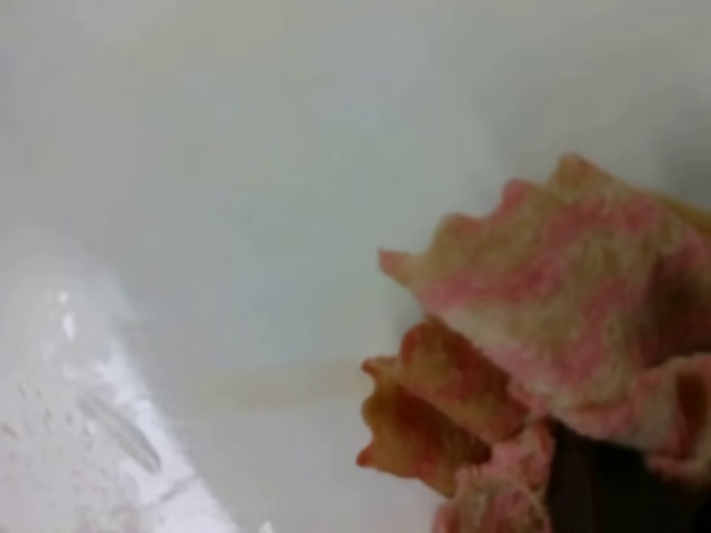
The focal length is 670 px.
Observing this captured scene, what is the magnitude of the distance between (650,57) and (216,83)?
0.091 meters

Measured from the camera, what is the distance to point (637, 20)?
130mm

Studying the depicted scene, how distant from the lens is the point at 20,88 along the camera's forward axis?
168 mm

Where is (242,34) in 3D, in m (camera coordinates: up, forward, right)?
(0.056, 0.150, -0.022)

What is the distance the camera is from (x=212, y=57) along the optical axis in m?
0.153

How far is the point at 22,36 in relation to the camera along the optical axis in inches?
6.50

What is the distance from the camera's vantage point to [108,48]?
15.9 centimetres

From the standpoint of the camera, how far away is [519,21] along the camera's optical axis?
5.35 inches

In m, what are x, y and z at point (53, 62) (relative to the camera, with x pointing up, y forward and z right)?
(0.054, 0.164, -0.070)

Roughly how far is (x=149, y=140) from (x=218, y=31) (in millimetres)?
30

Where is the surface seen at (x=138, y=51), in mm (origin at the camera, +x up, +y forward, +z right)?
(54, 157, -47)

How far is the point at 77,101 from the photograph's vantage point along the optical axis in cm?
16.4

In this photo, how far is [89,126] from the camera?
0.537 ft

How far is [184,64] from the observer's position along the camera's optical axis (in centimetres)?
15.5
